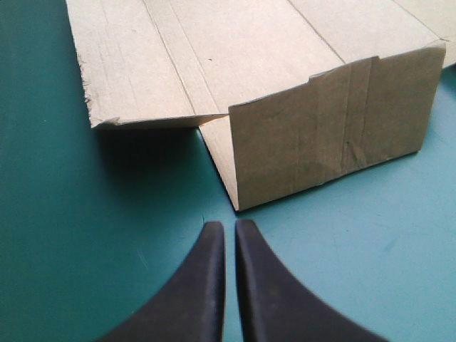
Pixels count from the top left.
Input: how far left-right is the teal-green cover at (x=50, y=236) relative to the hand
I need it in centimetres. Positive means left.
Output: 13.9
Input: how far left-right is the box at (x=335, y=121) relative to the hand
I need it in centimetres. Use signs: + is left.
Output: -8.0
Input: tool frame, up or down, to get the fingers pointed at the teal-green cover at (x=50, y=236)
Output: down
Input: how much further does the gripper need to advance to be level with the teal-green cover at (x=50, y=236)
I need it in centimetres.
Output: 14.1
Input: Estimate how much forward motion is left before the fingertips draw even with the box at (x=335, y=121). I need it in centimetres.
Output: 14.9
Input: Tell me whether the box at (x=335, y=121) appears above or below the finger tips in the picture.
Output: above
